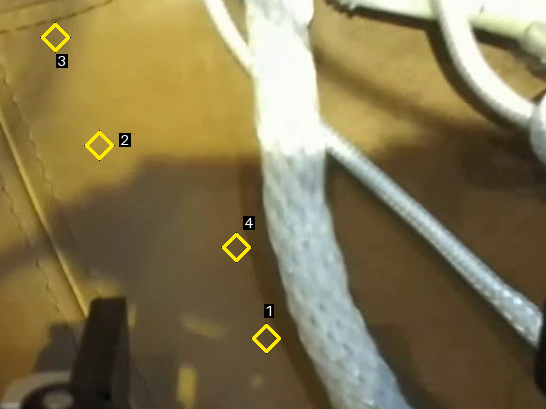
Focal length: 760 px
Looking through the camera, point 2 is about 213 millimetres away.
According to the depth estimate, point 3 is 217 millimetres from the camera.
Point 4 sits 212 millimetres from the camera.
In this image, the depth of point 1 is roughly 210 millimetres.
